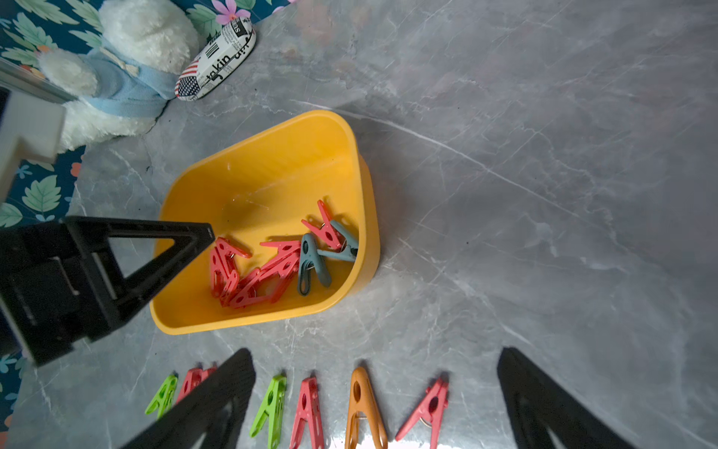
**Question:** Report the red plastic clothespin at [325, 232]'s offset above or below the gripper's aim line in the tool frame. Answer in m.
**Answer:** down: 0.038 m

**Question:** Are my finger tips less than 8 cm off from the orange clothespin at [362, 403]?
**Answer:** nope

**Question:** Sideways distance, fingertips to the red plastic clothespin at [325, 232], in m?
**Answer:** left: 0.045 m

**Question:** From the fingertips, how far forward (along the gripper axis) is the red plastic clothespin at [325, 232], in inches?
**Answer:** 6.3 in

